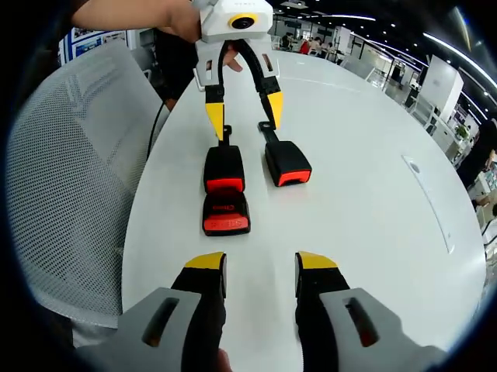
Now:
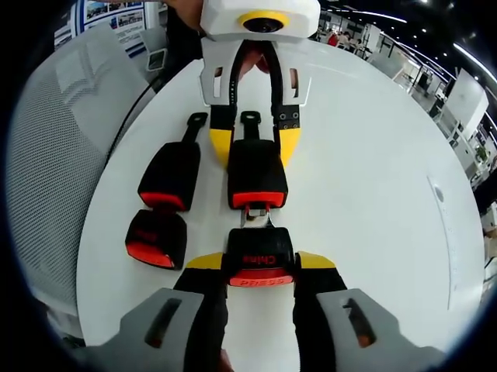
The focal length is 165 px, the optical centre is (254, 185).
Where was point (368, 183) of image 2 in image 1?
[353, 163]
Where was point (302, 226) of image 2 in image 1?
[318, 192]
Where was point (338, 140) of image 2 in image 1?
[326, 137]
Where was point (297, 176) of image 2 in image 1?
hidden
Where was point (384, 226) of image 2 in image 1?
[370, 189]
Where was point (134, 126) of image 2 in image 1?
[160, 139]
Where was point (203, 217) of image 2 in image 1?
[253, 195]
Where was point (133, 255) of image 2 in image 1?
[210, 228]
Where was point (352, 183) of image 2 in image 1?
[342, 164]
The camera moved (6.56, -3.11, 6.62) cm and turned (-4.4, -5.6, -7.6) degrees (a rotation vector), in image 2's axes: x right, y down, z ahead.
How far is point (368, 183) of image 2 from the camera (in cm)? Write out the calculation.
Same point in image 1: (353, 163)
Lens distortion: too large to triangulate
Depth by eye: about 17.0 cm
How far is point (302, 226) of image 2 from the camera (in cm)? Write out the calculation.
Same point in image 1: (318, 192)
Lens distortion: small
With the camera's turn undone = (318, 192) rotated by (4.4, 5.6, 7.6) degrees = (336, 189)
Parallax in y = 189 - 226 = -37 px
Pixels from centre = 189 - 185 = 4 px
Depth = (focal length * move down - pixels from centre * move ahead) / parallax = (165 * (-3.11) - 4 * 6.62) / (-37) = (-513.15 - 26.48) / (-37) = -539.63 / (-37) = 14.6 cm
